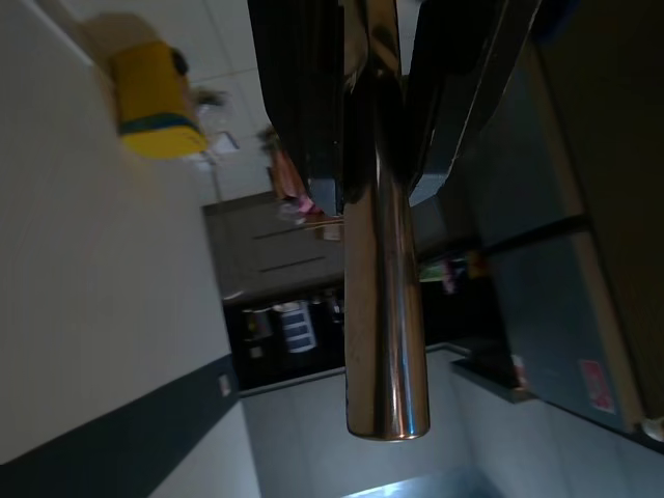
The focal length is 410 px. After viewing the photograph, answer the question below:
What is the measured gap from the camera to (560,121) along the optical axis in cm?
93.3

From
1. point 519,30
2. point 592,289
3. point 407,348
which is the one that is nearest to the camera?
point 519,30

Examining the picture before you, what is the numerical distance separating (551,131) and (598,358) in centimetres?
52.9

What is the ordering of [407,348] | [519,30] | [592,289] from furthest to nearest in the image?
[592,289] > [407,348] > [519,30]

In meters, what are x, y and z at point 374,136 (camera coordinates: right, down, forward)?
(0.009, -0.024, 0.086)

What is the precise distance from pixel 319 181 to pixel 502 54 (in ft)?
0.133

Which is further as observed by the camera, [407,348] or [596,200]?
[596,200]

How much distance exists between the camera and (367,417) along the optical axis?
0.081 meters

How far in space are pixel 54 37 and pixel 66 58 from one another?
46 mm

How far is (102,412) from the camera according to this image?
83.3 cm

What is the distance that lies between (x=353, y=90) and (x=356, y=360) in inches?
2.24

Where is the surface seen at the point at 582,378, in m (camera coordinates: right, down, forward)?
(0.614, 0.304, 0.998)

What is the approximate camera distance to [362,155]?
3.38 inches

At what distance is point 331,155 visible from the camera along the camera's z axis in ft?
0.266

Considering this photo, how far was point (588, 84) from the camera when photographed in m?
0.931

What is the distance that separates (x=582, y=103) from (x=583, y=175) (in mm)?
167

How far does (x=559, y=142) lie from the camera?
93.2 cm

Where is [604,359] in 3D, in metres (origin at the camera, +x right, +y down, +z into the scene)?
(0.610, 0.237, 0.912)

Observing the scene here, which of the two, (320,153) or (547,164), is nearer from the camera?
(320,153)

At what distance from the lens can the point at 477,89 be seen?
0.217 feet

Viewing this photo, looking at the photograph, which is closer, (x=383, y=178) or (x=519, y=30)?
(x=519, y=30)

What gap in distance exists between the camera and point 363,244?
0.083m

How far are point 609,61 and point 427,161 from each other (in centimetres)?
112.9
